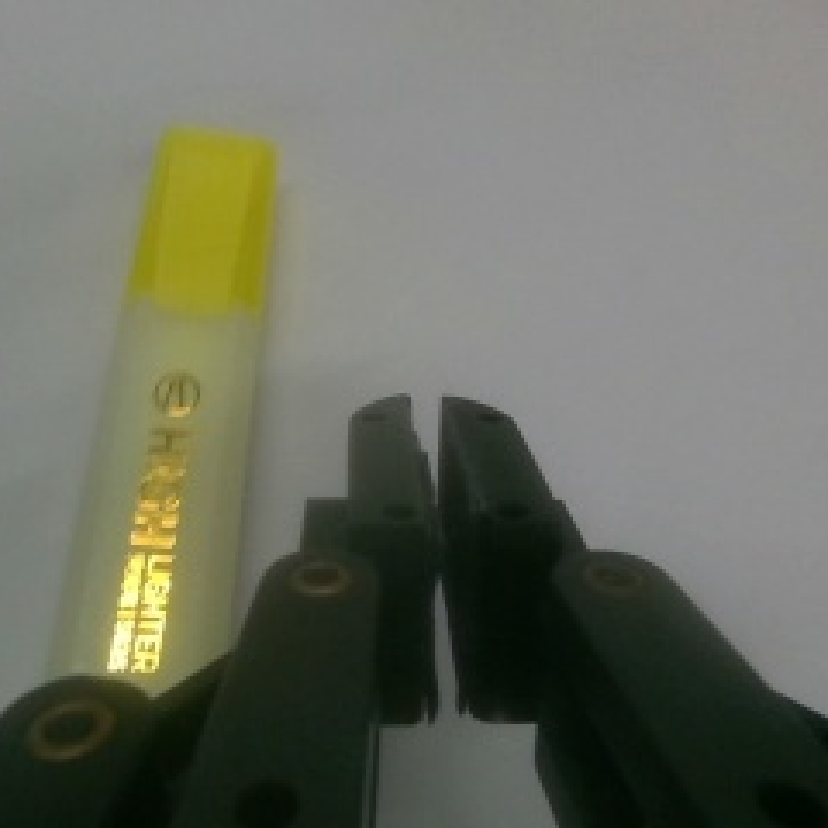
Before the grasp: does the yellow cap @ 212,191 fit within a 5.6 centimetres grip aperture? Answer yes or no.
Answer:
yes
Length of the straight line joining the yellow cap @ 212,191 and the smooth yellow highlighter @ 146,629?
Answer:
8.2 centimetres
